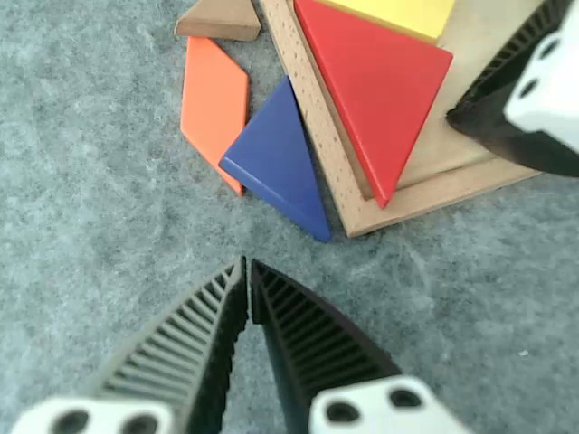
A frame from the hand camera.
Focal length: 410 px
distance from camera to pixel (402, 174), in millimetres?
139 millimetres
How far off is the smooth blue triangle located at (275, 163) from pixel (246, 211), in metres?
0.019 metres
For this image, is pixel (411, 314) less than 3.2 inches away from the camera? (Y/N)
N
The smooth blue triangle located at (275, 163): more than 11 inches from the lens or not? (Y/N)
N
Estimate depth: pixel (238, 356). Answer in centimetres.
13.4 centimetres
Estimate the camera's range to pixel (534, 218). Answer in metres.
0.135 metres
